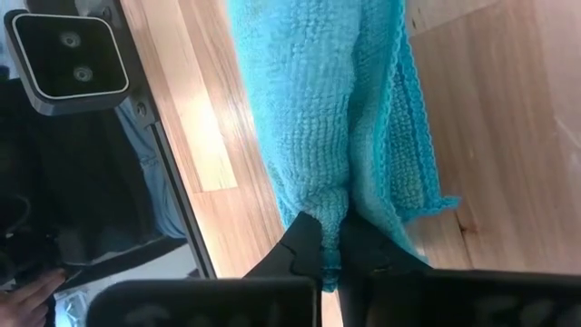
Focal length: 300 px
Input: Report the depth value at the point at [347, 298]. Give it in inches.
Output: 3.2
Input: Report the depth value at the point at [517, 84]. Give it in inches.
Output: 3.1
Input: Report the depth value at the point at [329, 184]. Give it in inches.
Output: 3.9
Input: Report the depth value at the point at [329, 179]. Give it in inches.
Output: 3.9
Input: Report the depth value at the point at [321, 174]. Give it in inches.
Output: 3.9
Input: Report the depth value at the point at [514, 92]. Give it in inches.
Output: 3.1
